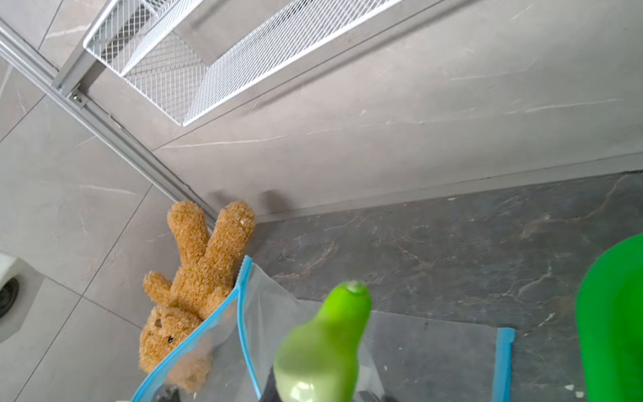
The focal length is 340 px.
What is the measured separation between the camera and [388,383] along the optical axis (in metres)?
0.382

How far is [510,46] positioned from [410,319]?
287 mm

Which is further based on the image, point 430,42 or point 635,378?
point 430,42

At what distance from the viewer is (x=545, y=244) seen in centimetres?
38.7

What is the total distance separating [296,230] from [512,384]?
15.28 inches

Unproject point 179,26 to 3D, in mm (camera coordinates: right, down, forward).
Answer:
(-190, -215, 443)

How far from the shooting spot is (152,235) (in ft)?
2.349

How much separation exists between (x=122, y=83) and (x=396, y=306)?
0.562 m

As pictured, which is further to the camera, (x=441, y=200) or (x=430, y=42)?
(x=441, y=200)

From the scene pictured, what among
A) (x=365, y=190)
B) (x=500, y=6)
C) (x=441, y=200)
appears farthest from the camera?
(x=365, y=190)

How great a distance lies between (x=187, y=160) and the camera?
0.697 meters

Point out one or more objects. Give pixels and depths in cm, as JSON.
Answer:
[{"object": "green basket", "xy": [596, 335], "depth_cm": 24.0}]

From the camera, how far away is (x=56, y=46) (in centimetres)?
54.4

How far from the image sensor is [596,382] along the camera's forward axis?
0.225 metres

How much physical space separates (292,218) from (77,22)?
0.459 meters

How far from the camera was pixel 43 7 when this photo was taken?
0.487m

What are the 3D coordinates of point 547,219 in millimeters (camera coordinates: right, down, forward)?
(241, 20, 402)

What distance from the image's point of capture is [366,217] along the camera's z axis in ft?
1.814
